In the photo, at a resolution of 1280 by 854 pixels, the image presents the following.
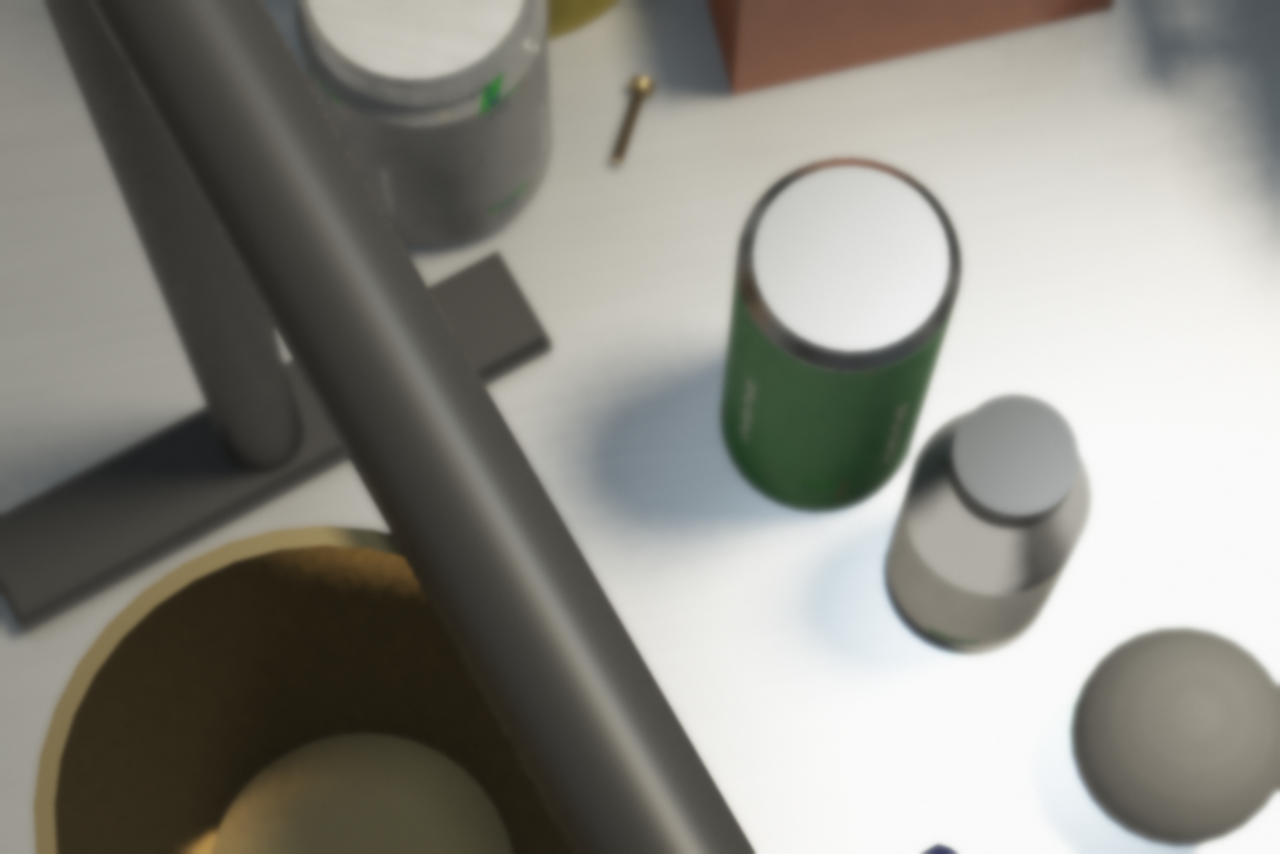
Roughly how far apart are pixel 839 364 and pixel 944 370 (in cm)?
14.2

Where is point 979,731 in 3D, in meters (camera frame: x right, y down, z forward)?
(0.089, 0.080, 0.881)

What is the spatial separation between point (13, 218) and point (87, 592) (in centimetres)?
11.2

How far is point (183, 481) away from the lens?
88.7 centimetres

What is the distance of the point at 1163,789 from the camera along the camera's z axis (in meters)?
0.827

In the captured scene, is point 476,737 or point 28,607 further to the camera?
point 28,607

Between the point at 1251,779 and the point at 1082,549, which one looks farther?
the point at 1082,549

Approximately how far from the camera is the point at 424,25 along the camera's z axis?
814mm

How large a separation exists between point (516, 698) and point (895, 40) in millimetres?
493

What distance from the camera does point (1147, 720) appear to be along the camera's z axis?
0.827 meters

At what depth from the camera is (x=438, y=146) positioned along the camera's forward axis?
84.2 cm

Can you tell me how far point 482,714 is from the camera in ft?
1.708

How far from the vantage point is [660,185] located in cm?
92.4

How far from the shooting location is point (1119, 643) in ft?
2.791

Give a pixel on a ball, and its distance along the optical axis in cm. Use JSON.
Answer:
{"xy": [1178, 735], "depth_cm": 82.4}

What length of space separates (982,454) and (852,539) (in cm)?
11.9

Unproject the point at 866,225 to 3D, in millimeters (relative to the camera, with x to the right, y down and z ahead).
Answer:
(53, -47, 779)

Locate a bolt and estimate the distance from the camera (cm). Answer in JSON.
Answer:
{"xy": [631, 117], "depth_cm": 92.4}
